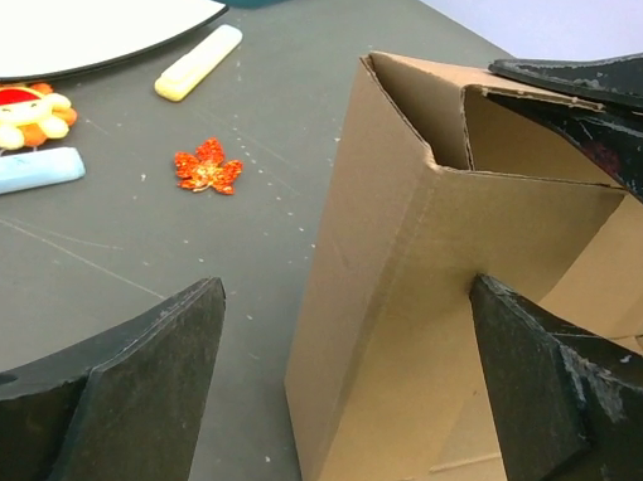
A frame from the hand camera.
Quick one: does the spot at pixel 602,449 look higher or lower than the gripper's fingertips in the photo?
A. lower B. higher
A.
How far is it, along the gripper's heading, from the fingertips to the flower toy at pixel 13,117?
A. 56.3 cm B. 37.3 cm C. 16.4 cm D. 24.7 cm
C.
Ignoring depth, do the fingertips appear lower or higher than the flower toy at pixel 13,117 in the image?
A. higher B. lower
B.
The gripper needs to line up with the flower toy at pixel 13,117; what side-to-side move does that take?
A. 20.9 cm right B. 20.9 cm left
B.
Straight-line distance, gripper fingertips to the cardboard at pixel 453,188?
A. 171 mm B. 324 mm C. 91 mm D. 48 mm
D.
